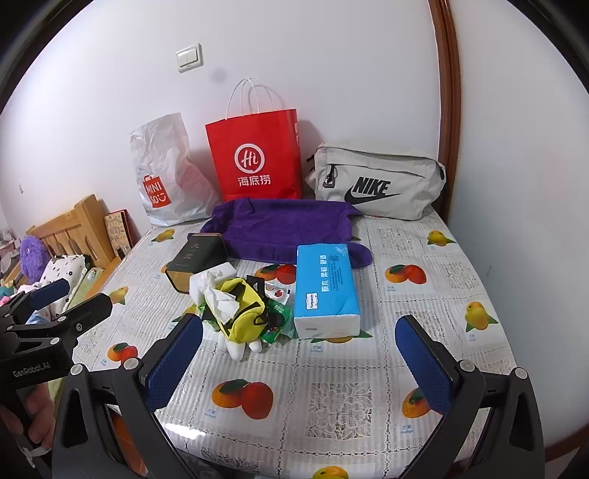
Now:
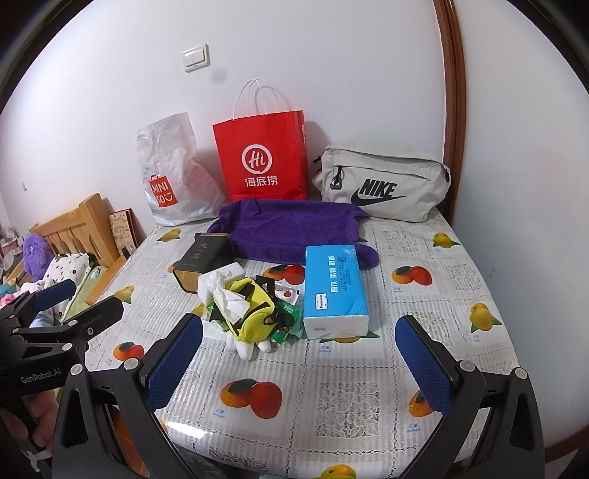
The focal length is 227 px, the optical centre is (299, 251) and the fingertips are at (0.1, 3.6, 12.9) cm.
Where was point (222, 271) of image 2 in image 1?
[213, 270]
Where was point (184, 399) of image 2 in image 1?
[177, 400]
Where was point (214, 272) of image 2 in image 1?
[205, 272]
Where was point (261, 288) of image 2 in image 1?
[251, 288]
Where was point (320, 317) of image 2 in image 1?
[310, 316]
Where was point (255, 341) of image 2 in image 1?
[246, 341]
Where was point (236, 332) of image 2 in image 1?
[227, 332]
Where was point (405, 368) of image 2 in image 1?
[399, 368]
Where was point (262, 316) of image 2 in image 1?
[252, 316]
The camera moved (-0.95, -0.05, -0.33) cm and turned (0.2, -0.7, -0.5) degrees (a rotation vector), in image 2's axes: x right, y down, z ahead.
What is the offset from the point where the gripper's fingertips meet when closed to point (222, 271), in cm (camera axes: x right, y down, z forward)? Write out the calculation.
Same point in image 1: (213, 270)
Lens distortion: small
Corrected for the turn = (213, 270) rotated by (-0.2, 0.7, 0.5) degrees = (216, 270)
Disparity in x = 216 - 222 = -6 px, too small to triangulate
Depth: about 35.9 cm
Right of the camera: about -12.6 cm
Down from the camera: about 3.3 cm
From the fingertips = (right, down, depth) - fingertips = (-12.6, 3.3, 35.9) - (0.1, 3.6, 12.9) = (-12.7, -0.3, 23.0) cm
Would closing now pinch that exact spot? no
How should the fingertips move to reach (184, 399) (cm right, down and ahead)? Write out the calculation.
Same point in image 1: (177, 400)
Lens distortion: too large to triangulate
Depth: about 23.7 cm
Right of the camera: about -16.0 cm
Down from the camera: about 20.8 cm
From the fingertips = (right, down, depth) - fingertips = (-16.0, 20.8, 23.7) - (0.1, 3.6, 12.9) = (-16.1, 17.2, 10.8) cm
Would closing now pinch that exact spot? no
